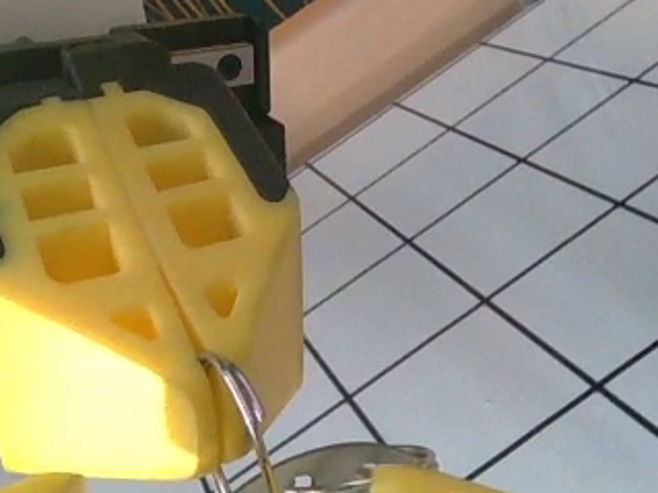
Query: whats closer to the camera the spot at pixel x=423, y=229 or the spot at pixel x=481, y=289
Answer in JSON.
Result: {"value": "spot at pixel x=481, y=289"}
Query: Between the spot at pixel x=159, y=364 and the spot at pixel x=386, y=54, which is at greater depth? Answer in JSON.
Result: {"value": "spot at pixel x=386, y=54"}
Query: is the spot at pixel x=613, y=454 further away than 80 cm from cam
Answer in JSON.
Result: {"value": false}
